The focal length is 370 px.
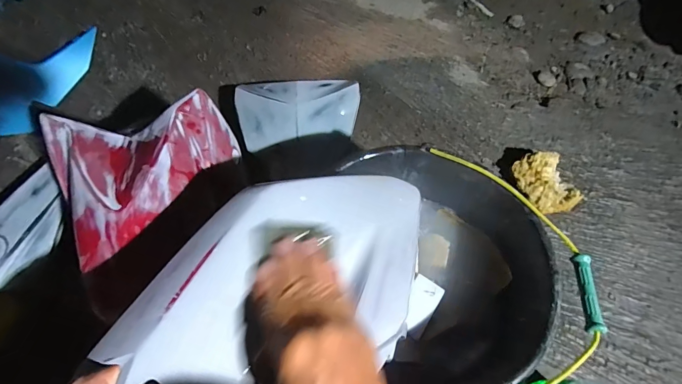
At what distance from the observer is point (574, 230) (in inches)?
24.43

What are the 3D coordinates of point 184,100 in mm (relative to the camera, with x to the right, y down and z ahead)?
(-204, -119, 476)

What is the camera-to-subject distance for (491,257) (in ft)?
1.506

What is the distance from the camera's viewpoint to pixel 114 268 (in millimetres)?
407

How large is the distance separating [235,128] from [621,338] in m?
0.694

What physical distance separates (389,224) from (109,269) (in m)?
0.313

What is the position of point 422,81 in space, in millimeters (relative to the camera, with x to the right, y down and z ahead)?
(177, -241, 797)

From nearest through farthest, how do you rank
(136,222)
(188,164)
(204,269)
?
(204,269)
(136,222)
(188,164)

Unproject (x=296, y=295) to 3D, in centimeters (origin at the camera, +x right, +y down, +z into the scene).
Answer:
(-3.6, 8.4, 29.6)

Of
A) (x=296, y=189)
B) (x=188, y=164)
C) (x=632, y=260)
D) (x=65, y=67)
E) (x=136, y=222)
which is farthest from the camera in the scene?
(x=65, y=67)

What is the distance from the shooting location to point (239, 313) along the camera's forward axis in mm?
303

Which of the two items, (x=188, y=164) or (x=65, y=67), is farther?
(x=65, y=67)

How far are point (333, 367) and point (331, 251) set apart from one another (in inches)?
4.64

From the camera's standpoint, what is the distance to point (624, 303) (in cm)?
56.1

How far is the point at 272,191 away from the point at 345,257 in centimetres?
9.6

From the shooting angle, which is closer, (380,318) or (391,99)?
(380,318)

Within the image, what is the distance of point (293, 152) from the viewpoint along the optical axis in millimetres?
639

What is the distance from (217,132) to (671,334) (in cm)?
71.7

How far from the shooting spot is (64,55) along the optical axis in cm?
70.6

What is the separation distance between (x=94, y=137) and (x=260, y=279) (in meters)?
0.325

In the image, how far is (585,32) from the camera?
93.9 centimetres

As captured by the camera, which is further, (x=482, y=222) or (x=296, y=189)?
(x=482, y=222)

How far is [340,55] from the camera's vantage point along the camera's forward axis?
2.753ft
